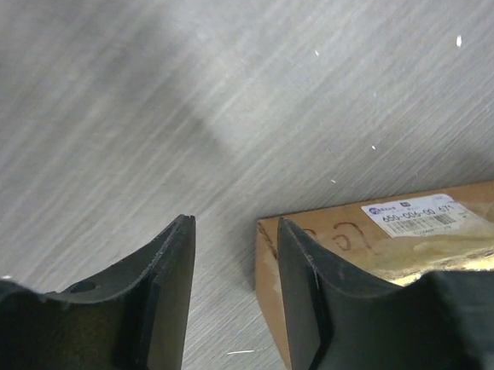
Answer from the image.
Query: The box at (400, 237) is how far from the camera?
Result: The box sits 205 millimeters from the camera.
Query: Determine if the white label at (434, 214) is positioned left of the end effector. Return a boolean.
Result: False
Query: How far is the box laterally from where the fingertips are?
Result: The horizontal offset in the image from the tool tip to the box is 101 millimeters to the right.
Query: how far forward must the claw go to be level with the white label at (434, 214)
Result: Ignoring sideways offset, the white label at (434, 214) is ahead of the fingertips along the gripper's axis by 46 millimeters.
